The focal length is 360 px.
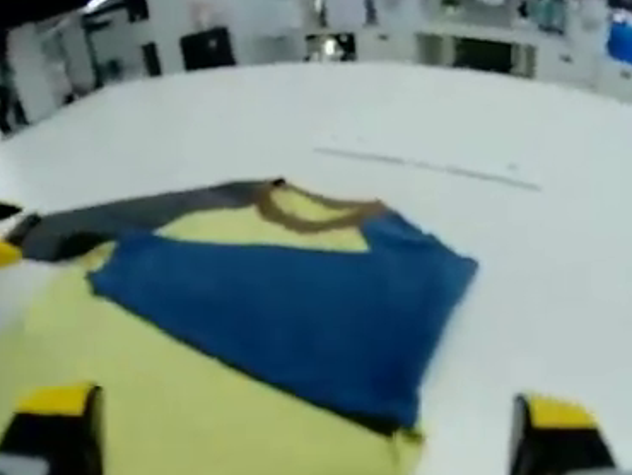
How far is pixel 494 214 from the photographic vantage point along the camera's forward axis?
32.0cm

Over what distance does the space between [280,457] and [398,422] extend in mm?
65

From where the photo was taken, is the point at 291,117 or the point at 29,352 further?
the point at 291,117

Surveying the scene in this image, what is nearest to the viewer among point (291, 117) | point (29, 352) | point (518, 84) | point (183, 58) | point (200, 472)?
point (200, 472)

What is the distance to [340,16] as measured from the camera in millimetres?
2098

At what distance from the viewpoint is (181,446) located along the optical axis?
0.167 metres

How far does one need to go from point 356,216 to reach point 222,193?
158 millimetres

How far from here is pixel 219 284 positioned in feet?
0.875

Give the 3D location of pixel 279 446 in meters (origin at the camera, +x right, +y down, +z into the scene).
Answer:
(-0.018, 0.109, 0.164)

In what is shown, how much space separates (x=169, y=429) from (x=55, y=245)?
298 mm

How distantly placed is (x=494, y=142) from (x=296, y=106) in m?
0.369

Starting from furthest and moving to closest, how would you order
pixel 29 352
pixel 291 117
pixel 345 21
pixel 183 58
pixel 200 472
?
pixel 183 58 → pixel 345 21 → pixel 291 117 → pixel 29 352 → pixel 200 472

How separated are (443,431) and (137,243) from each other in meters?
0.300

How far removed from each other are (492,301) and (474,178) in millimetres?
186

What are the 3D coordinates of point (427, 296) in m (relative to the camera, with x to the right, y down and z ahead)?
(0.079, 0.042, 0.243)

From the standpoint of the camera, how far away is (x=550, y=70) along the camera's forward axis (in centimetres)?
162.7

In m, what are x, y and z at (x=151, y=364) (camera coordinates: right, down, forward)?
(-0.109, 0.087, 0.213)

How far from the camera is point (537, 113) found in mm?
540

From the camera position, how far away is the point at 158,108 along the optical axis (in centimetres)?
82.3

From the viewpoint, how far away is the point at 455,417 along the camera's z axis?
0.564 feet

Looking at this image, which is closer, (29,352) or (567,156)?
(29,352)

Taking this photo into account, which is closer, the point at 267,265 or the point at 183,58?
the point at 267,265

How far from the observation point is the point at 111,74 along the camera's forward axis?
4.260m
